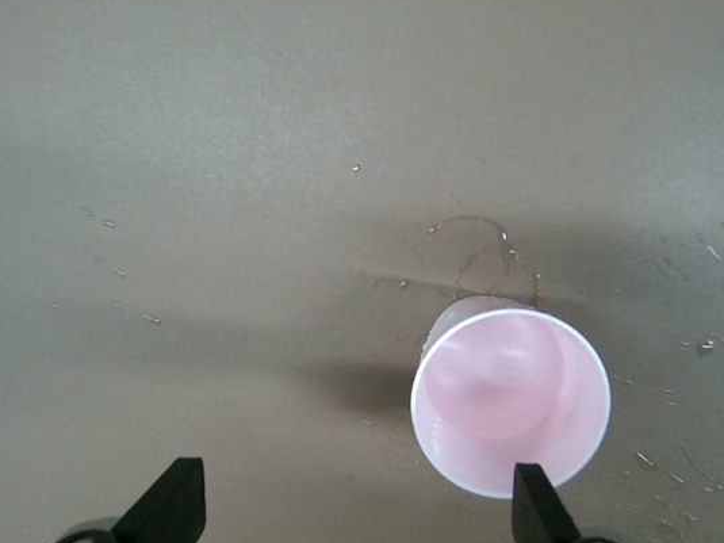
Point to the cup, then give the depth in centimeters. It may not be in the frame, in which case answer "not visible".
(510, 401), 27.1 cm
